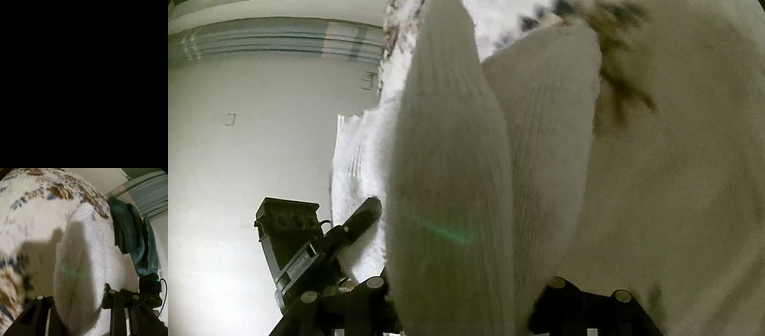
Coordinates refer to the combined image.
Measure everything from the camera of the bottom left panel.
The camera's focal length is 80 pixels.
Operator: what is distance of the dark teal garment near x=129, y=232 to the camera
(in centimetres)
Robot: About 40.6 centimetres
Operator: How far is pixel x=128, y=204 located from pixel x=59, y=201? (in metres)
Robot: About 0.725 metres
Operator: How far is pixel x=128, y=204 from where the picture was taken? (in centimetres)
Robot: About 61.9 centimetres
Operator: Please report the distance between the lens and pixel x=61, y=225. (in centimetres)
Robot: About 25.7 centimetres
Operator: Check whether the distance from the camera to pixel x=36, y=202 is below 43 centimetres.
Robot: Yes
